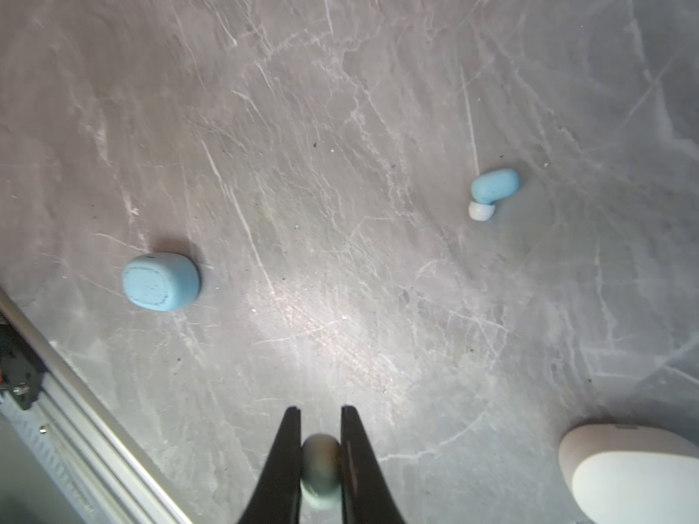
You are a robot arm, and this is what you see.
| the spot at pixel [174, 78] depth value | 20.8 cm |
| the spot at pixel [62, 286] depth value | 27.8 cm |
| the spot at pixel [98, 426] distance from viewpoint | 29.8 cm |
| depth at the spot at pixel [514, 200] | 16.4 cm |
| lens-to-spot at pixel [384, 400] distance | 20.1 cm |
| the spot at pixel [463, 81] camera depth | 16.2 cm |
